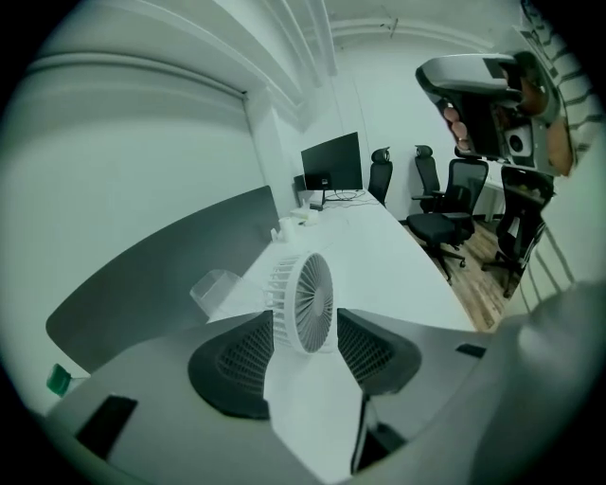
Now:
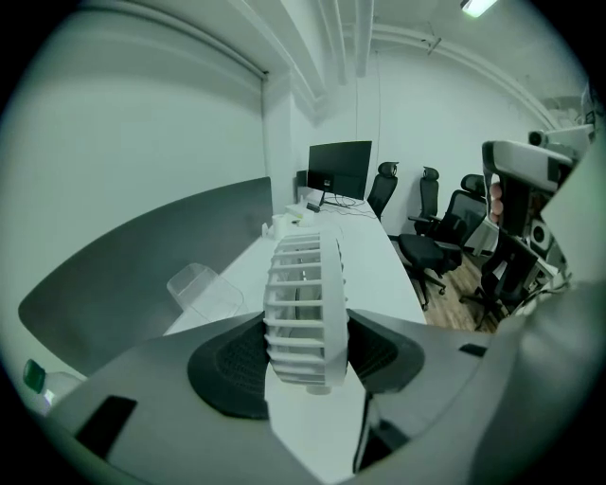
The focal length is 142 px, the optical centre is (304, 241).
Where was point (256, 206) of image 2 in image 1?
[261, 215]
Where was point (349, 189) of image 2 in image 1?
[347, 183]
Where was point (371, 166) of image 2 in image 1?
[363, 156]
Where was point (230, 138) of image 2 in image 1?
[225, 159]
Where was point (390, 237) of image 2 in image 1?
[400, 222]
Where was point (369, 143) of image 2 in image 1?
[355, 134]
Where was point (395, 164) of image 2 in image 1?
[386, 149]
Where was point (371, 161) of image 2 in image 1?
[362, 151]
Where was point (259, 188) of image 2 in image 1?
[262, 199]
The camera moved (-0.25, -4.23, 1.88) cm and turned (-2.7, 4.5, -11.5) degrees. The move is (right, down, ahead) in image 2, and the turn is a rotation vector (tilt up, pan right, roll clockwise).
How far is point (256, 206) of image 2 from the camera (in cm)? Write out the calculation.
Same point in image 1: (261, 215)
Lens distortion: small
With the camera's turn undone = (261, 215) rotated by (2.7, -4.5, 11.5) degrees = (255, 198)
Disparity in y = 198 - 206 = -8 px, too small to triangulate
Depth by eye ~ 54.6 cm
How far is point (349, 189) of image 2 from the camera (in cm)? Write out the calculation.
Same point in image 1: (347, 183)
Lens distortion: small
With the camera's turn undone = (347, 183) rotated by (2.7, -4.5, 11.5) degrees = (347, 185)
Disparity in y = 185 - 189 = -4 px, too small to triangulate
Depth by eye ~ 88.7 cm
